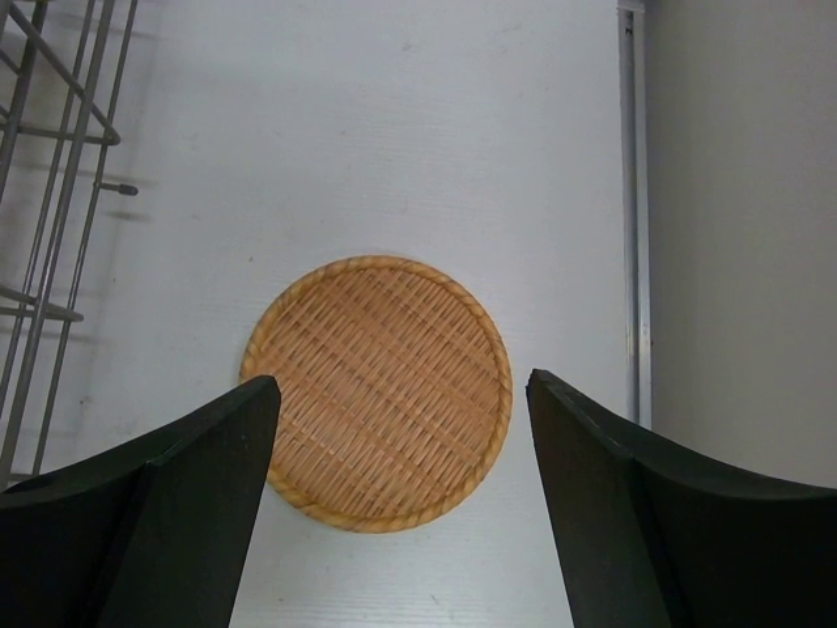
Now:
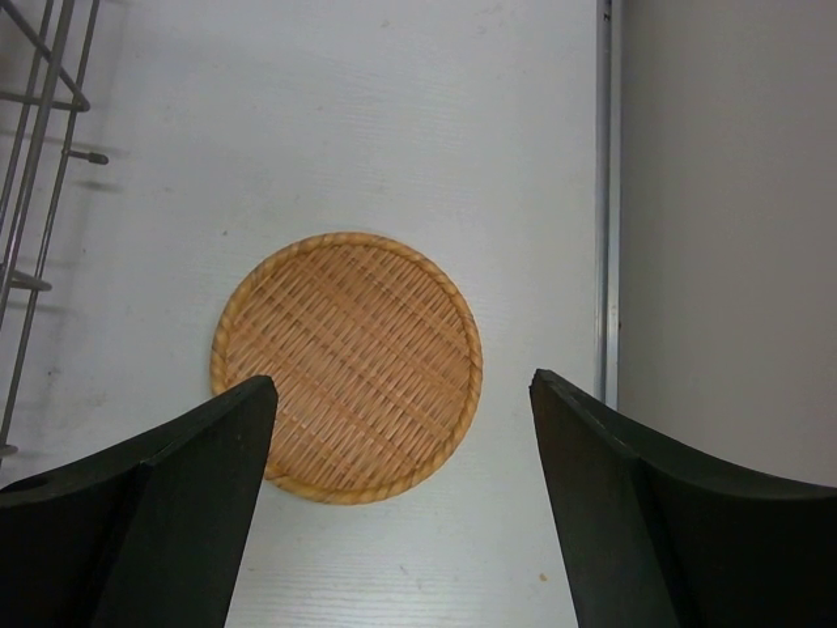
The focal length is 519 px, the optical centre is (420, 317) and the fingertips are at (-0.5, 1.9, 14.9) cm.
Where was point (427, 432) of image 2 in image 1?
[456, 457]
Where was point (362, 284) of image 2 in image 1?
[389, 307]
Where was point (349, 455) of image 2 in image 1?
[378, 482]
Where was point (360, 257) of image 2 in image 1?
[386, 280]
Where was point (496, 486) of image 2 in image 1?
[528, 511]
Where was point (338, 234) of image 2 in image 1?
[363, 258]
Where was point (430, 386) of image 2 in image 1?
[459, 409]
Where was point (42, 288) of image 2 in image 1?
[74, 319]
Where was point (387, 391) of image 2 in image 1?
[415, 415]
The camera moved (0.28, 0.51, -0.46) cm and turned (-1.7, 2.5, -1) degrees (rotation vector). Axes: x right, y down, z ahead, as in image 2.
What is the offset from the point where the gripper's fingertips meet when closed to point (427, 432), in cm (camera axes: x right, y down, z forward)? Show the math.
Same point in image 1: (456, 457)
Lens distortion: small
Corrected for the turn = (456, 457) rotated by (1.7, -2.5, 1) degrees = (431, 441)
Parallax in y = 441 - 432 = 9 px, too small to triangulate
Depth ~ 35.0 cm
Right of the camera = (x - centre x) * depth / focal length = (427 - 420) * 35.0 / 519 = 0.5 cm
Down from the camera = (y - centre y) * depth / focal length = (432 - 317) * 35.0 / 519 = 7.8 cm
Offset = (right, down, depth) - fingertips = (0.5, 7.8, 35.0) - (-0.5, 1.9, 14.9) = (1.0, 5.9, 20.1) cm
Would the fingertips close on that exact spot? no
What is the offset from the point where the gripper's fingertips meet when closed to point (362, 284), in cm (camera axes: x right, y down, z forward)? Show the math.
Same point in image 1: (389, 307)
Lens distortion: small
Corrected for the turn = (389, 307) rotated by (1.7, -2.5, 1) degrees = (366, 291)
Parallax in y = 291 - 284 = 7 px, too small to triangulate
Depth ~ 35.6 cm
Right of the camera = (x - centre x) * depth / focal length = (362 - 420) * 35.6 / 519 = -4.0 cm
Down from the camera = (y - centre y) * depth / focal length = (284 - 317) * 35.6 / 519 = -2.3 cm
Offset = (right, down, depth) - fingertips = (-4.0, -2.3, 35.6) - (-0.5, 1.9, 14.9) = (-3.5, -4.2, 20.7) cm
Would the fingertips close on that exact spot? no
